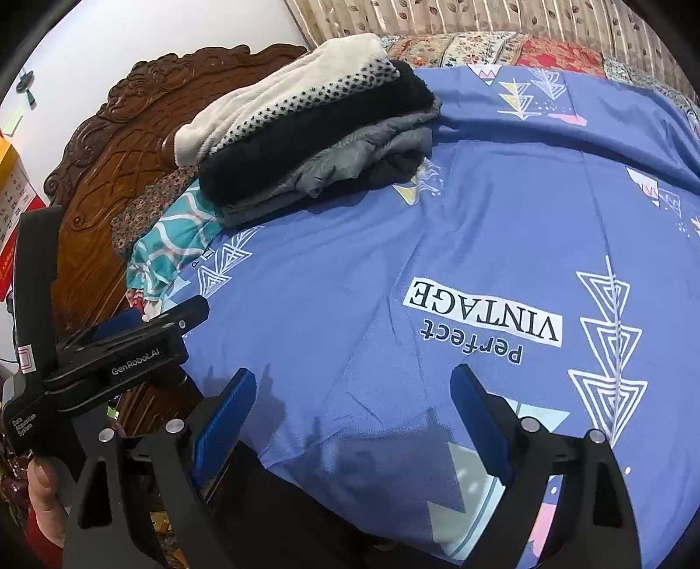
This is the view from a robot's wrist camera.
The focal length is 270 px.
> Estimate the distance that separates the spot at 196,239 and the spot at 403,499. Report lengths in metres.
0.559 metres
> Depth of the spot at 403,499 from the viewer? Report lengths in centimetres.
16.3 centimetres
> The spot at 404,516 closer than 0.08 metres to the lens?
no
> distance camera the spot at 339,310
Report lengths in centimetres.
29.5 centimetres
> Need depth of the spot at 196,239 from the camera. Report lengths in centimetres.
48.6 centimetres
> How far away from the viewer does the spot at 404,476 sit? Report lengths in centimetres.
17.4 centimetres
